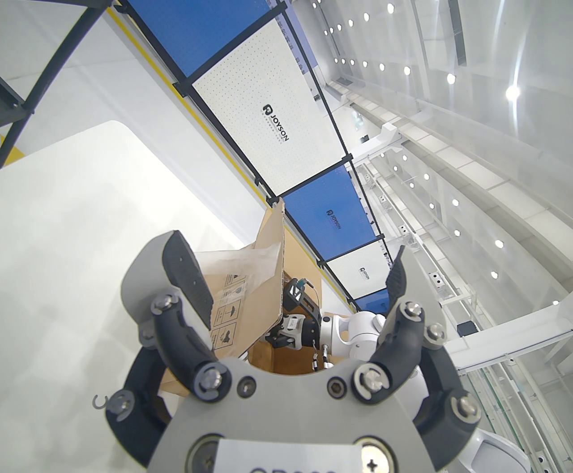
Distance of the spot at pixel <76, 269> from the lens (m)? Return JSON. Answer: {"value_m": 0.287}
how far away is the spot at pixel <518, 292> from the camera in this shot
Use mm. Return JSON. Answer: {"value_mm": 4686}
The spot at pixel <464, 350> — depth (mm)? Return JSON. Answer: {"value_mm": 4493}
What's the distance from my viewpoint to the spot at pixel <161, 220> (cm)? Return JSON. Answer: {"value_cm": 45.1}
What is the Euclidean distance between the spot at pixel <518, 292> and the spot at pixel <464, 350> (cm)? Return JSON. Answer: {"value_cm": 196.9}
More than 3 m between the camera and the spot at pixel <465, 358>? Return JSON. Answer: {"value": true}
